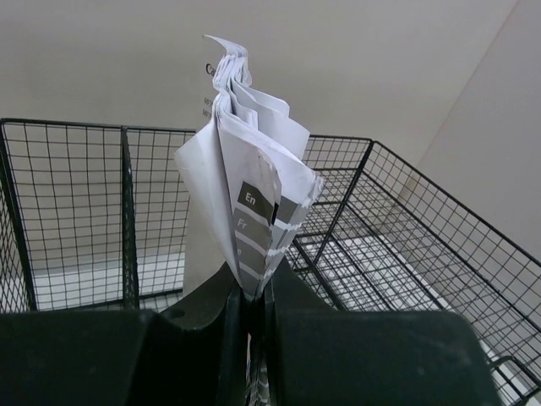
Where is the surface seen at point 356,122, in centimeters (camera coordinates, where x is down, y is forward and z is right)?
(-12.8, 51.3, 12.9)

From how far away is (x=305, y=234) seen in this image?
57.2cm

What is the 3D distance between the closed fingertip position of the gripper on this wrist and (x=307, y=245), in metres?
0.446

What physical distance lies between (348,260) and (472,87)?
35.7 cm

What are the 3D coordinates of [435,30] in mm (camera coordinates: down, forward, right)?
(-245, 462, 229)

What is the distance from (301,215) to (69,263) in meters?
0.457

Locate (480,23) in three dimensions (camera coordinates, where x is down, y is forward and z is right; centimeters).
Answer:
(-26.7, 48.4, 30.5)

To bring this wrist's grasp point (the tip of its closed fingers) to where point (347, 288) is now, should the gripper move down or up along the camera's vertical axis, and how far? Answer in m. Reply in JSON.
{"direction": "down", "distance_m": 0.114}

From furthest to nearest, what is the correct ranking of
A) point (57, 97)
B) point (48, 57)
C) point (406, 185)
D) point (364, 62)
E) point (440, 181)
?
point (406, 185) → point (440, 181) → point (364, 62) → point (57, 97) → point (48, 57)

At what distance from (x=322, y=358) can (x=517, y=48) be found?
63.0 cm

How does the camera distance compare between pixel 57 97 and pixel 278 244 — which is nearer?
pixel 278 244

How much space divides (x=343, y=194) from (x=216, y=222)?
1.513 feet

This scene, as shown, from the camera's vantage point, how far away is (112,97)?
13.84 inches

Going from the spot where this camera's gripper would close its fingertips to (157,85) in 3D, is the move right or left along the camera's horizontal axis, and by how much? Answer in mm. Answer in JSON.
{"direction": "left", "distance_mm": 120}

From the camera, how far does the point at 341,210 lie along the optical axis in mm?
504

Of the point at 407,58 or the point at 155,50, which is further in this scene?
the point at 407,58

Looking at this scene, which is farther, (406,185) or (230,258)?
(406,185)

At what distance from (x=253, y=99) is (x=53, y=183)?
1.147ft

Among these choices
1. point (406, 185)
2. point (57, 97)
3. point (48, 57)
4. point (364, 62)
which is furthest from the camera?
point (406, 185)

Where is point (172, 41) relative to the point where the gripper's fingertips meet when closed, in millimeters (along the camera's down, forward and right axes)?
(-188, 192, -97)

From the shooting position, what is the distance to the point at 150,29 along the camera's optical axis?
32.6cm

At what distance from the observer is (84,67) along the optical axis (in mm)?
323

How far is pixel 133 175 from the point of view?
407 mm

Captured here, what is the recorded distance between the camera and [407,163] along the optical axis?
1.303 ft

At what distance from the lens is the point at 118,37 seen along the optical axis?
0.320 m

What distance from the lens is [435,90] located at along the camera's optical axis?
0.536 m

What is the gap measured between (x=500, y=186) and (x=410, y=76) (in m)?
0.223
